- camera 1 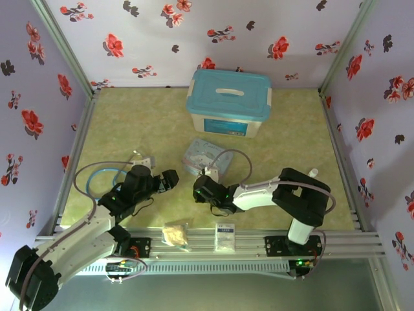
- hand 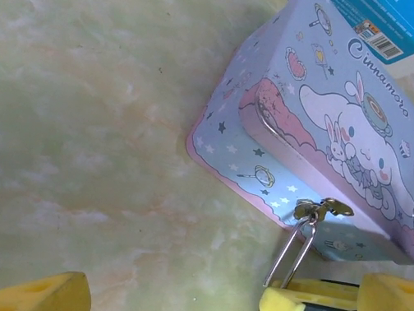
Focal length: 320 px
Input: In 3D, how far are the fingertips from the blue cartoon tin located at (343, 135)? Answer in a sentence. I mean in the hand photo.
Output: The separation between the fingertips and the blue cartoon tin located at (343, 135) measures 13.5 centimeters.
